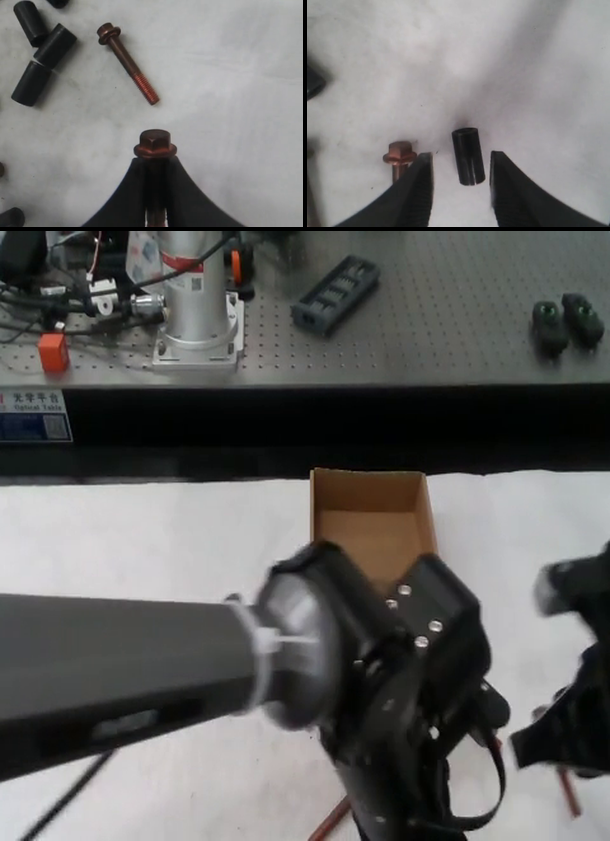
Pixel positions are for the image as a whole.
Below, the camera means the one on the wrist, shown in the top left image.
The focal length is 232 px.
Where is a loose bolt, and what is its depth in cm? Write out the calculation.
Pixel: (129, 62)
Edges: (103, 24), (144, 97)
Size in the image = √((144 - 103)² + (97 - 24)²) = 84 px
Physical size ≈ 6.3 cm
Depth = focal length × physical size / size in the image = 232 × 6.3 / 84 = 17.4 cm
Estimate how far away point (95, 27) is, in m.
0.191
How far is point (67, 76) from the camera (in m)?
0.192
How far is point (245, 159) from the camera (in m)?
0.176
